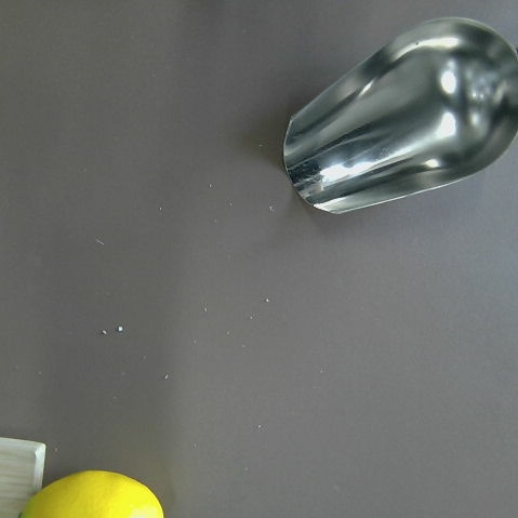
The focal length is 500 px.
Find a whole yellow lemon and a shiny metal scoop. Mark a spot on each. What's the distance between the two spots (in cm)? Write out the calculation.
Whole yellow lemon: at (90, 494), depth: about 30.5 cm
Shiny metal scoop: at (429, 110), depth: about 31.6 cm
Offset across the image: about 31.8 cm
Depth offset = 31.6 - 30.5 = 1.1 cm
Straight-line distance = sqrt(offset across the image^2 + depth offset^2) = sqrt(31.8^2 + 1.1^2) = 31.8 cm
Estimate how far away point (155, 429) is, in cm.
34.8
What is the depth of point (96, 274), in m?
0.345
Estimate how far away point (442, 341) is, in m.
0.349
